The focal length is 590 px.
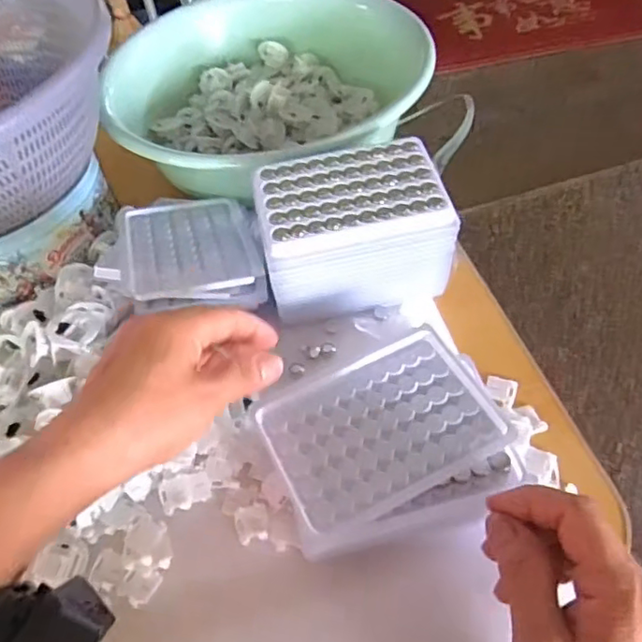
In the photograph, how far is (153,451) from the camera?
0.271 metres

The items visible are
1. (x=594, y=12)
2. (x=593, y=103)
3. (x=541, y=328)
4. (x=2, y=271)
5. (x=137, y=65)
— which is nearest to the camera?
(x=2, y=271)

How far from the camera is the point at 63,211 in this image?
1.572 ft

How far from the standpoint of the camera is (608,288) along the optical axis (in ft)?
4.524

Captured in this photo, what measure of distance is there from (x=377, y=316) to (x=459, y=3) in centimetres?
216.0

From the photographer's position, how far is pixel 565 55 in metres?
2.044

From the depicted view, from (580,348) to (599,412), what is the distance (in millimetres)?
158

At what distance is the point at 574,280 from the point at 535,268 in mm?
92

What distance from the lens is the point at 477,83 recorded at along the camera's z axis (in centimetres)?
191.4

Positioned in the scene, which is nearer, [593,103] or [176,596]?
[176,596]

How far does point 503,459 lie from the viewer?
0.333m

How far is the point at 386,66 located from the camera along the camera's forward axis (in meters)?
0.612

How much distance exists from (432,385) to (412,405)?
0.019 meters

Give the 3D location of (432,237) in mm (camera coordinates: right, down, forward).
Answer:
(76, -57, 403)

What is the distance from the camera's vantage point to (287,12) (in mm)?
604

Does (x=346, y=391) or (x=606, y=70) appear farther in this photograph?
(x=606, y=70)

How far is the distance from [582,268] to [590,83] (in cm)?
90.8

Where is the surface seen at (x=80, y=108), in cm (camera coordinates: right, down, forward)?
(-17.8, -15.8, 44.0)

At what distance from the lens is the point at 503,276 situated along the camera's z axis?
4.722 feet

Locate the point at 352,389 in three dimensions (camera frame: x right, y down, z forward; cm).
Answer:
(1.9, 4.2, 36.6)

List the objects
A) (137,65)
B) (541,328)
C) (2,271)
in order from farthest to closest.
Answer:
(541,328)
(137,65)
(2,271)

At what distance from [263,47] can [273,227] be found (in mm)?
350

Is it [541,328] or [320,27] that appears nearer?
[320,27]
